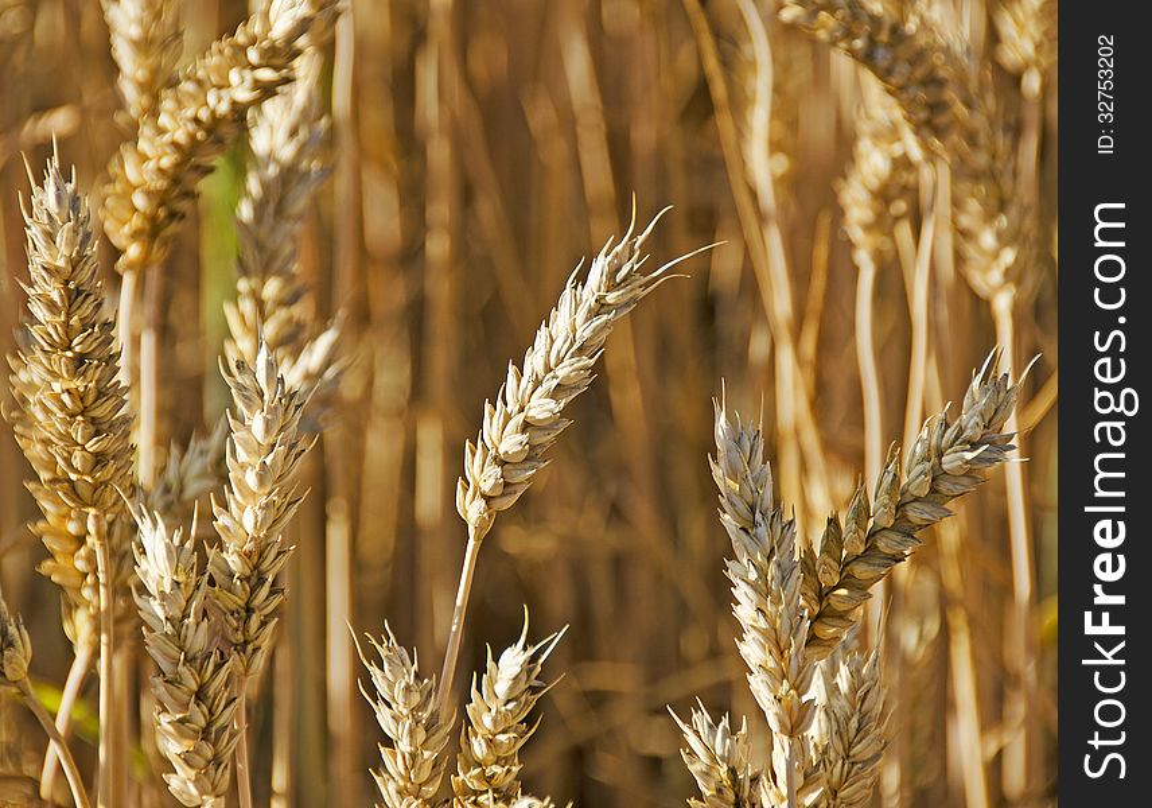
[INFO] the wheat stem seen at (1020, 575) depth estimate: 55.7 centimeters
